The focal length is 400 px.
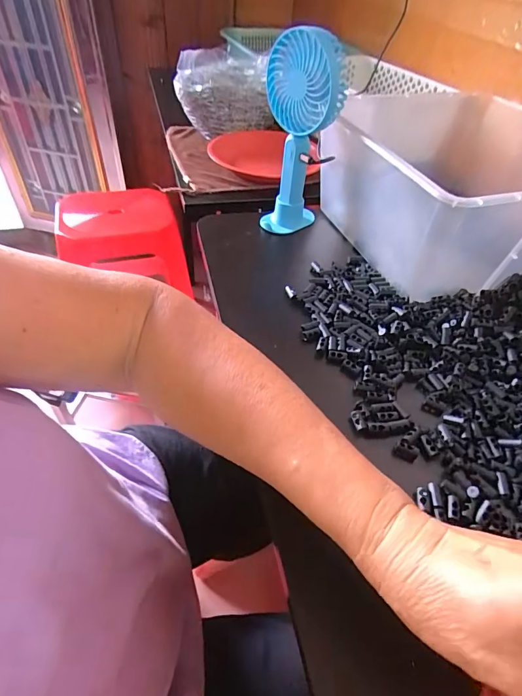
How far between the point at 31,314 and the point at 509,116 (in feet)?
2.31

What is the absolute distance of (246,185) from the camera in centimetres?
63.7

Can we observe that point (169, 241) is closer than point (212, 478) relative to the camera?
No

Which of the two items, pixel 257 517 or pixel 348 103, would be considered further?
pixel 348 103

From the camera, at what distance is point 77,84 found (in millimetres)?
1140

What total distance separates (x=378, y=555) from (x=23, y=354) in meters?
0.22

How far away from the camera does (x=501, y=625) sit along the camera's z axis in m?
0.16

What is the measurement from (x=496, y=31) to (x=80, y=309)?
80.5 cm

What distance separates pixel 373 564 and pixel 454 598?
40mm

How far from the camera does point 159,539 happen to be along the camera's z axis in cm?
35.3

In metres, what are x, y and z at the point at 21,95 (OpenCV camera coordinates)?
(-0.741, -0.781, 1.235)

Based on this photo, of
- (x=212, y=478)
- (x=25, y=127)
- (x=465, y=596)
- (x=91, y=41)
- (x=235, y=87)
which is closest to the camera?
(x=465, y=596)

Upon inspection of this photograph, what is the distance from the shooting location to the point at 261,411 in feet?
0.81

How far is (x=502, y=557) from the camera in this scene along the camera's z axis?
6.95 inches

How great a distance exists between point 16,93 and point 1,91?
0.169 feet

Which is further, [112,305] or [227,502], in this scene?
[227,502]

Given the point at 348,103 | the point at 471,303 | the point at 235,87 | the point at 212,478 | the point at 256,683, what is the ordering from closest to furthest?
1. the point at 256,683
2. the point at 471,303
3. the point at 212,478
4. the point at 348,103
5. the point at 235,87

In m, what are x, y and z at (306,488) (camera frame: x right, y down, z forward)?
(0.025, 0.079, 0.223)

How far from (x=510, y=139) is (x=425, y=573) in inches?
27.01

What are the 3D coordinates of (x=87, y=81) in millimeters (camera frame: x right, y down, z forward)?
(-485, -747, 1117)

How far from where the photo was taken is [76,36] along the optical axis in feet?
3.34

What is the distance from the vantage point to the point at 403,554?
0.20 m

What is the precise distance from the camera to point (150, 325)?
0.875 feet
